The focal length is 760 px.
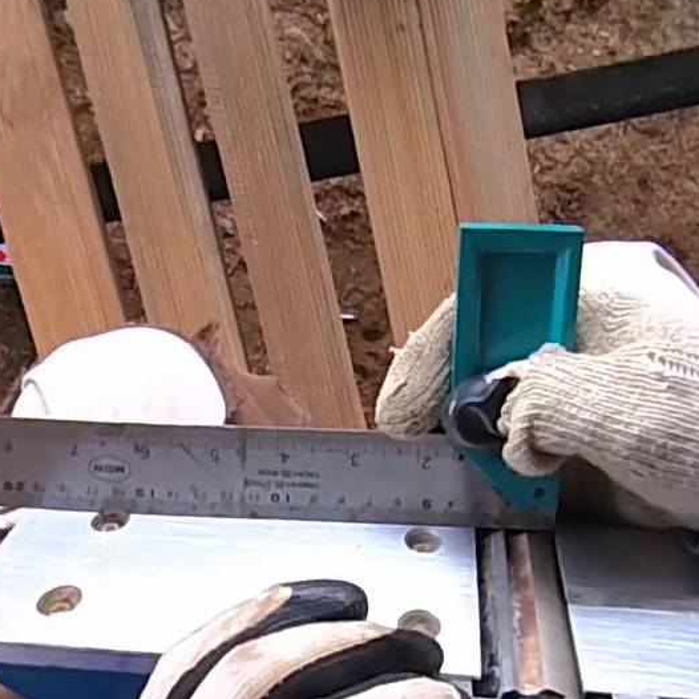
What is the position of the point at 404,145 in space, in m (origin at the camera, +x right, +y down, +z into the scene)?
(0.047, -0.173, 0.638)

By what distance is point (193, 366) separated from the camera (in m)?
0.376

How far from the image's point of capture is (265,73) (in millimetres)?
626

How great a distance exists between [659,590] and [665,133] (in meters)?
1.635

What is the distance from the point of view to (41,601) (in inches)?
9.86

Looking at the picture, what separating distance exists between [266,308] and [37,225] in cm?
19.3

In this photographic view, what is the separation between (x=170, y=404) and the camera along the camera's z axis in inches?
13.97

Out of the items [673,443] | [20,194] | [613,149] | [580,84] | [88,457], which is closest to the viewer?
[673,443]

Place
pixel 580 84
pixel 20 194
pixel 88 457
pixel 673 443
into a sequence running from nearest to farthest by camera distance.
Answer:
pixel 673 443, pixel 88 457, pixel 20 194, pixel 580 84

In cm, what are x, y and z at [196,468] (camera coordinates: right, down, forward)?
(-5.5, 4.3, 28.0)

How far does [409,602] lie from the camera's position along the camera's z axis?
0.808 feet

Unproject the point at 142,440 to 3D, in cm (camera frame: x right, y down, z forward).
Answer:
(-7.4, 3.3, 28.0)

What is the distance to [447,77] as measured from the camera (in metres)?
0.636

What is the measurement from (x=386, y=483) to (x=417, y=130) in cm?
43.1

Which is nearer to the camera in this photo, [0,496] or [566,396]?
[566,396]

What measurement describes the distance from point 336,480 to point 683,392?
123 millimetres

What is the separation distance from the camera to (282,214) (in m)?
0.640

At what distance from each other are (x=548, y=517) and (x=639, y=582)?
37 mm

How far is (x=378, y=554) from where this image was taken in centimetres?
26.6

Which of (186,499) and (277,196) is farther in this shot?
(277,196)

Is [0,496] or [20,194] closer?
[0,496]

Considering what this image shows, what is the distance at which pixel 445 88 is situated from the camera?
2.089 ft

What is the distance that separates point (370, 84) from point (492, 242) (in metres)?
0.434
